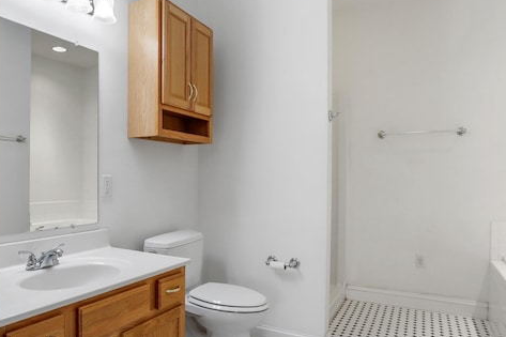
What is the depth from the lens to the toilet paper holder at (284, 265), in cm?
255.5
